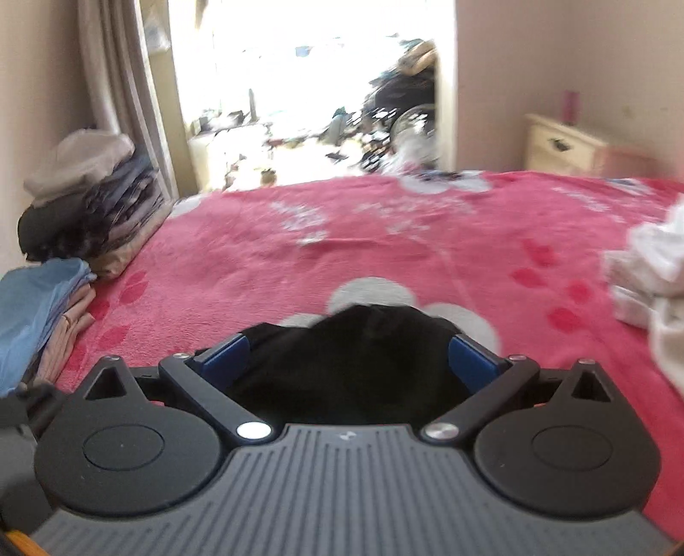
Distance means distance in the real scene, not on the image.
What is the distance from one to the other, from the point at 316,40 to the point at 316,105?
28.37 inches

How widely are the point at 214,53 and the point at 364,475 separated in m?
3.021

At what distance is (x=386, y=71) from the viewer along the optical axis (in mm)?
1677

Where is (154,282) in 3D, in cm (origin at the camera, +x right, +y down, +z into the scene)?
(-30.3, 1.4, 42.9)

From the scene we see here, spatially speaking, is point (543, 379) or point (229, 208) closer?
point (543, 379)

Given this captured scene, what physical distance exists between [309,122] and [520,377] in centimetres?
330.2

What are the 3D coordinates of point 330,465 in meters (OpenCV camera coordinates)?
(-0.003, 0.034, 0.049)

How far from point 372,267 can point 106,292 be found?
426mm

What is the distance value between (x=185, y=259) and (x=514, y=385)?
1.666 ft

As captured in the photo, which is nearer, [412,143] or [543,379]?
[543,379]

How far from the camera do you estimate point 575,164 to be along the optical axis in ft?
3.171

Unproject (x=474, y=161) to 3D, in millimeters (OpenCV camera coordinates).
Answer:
(650, -576, 1480)

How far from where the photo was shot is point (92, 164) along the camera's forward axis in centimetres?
39.0

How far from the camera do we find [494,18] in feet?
3.465

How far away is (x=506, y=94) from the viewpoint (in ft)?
4.075

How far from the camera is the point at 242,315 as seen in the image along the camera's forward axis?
0.360 meters

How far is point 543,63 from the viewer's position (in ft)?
3.656

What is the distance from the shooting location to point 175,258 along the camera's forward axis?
47.7 cm

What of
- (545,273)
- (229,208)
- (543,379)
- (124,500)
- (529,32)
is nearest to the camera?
(124,500)

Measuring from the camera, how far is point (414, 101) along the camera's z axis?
1.743 meters

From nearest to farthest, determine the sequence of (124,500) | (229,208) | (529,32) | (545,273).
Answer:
(124,500), (545,273), (229,208), (529,32)

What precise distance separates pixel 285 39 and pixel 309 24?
29.0cm
